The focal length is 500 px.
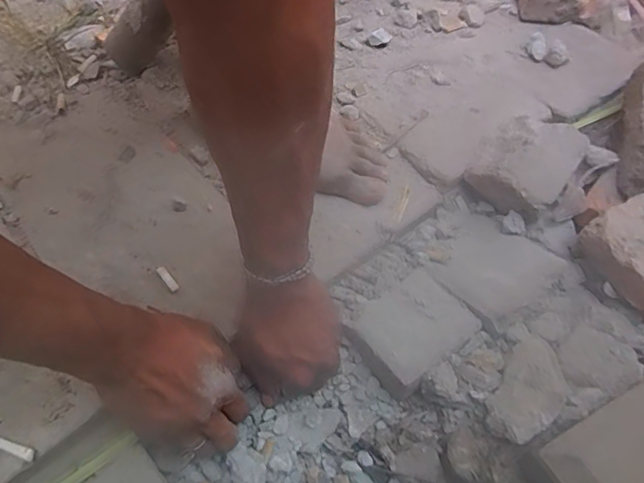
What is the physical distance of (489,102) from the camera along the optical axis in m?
0.615

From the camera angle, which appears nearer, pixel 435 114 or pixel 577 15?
pixel 435 114

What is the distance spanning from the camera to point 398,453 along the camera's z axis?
48.5 cm

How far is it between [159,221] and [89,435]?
212 mm

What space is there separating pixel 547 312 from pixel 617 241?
0.091 metres

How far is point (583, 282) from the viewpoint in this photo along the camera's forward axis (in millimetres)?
519

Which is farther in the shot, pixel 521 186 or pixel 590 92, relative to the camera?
pixel 590 92

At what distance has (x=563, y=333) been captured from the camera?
1.579 ft

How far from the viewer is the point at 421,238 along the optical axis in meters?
0.538

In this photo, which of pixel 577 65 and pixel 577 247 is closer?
pixel 577 247

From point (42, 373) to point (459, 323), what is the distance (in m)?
0.376

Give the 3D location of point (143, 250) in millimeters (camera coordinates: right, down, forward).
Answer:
(-178, 9, 491)

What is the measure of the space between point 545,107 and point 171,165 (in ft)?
1.477

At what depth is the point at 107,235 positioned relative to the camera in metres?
0.496

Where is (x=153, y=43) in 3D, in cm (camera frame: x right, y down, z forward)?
(-20.1, -23.5, 58.7)

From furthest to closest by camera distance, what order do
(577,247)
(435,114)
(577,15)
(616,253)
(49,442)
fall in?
1. (577,15)
2. (435,114)
3. (577,247)
4. (616,253)
5. (49,442)

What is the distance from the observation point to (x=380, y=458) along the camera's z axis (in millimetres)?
494

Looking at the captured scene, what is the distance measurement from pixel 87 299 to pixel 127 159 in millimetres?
283

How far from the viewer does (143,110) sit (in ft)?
1.962

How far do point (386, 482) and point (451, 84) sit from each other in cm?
46.6

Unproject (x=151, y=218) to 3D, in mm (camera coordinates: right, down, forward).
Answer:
(-177, -24, 511)

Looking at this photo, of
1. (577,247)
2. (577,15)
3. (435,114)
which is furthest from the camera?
(577,15)

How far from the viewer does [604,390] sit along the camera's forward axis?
1.458 feet
